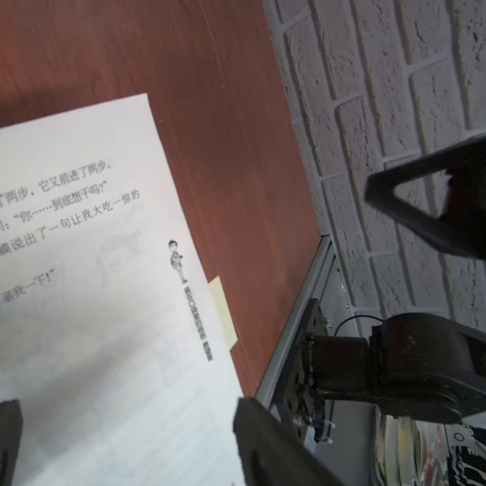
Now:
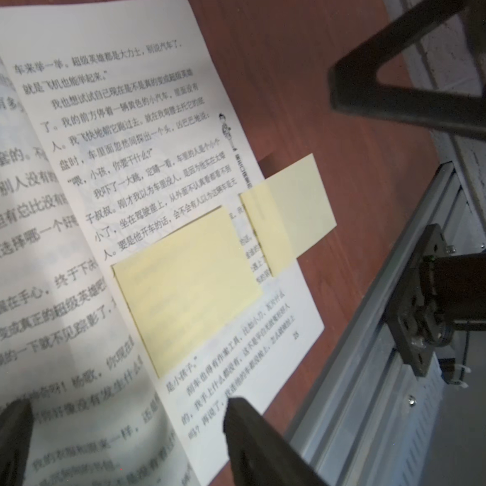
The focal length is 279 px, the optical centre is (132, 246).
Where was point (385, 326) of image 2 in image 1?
[274, 408]
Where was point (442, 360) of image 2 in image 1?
[315, 421]
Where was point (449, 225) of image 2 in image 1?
[324, 295]
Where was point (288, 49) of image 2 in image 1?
[206, 158]
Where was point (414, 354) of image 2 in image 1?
[294, 430]
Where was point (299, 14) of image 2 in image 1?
[217, 121]
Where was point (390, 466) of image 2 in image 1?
out of view
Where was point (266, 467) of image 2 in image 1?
on the gripper
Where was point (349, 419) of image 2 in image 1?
out of view
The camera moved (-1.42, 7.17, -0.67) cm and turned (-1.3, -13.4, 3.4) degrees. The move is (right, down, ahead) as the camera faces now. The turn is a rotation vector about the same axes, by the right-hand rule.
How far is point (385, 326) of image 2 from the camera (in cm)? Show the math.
Same point in image 1: (274, 408)
Lens distortion: small, but non-square pixels can throw off triangulation
Estimated depth ≈ 25.9 cm
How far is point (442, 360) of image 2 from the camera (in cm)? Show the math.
Same point in image 1: (315, 421)
Lens distortion: small, but non-square pixels can throw off triangulation
Estimated depth ≈ 30.7 cm
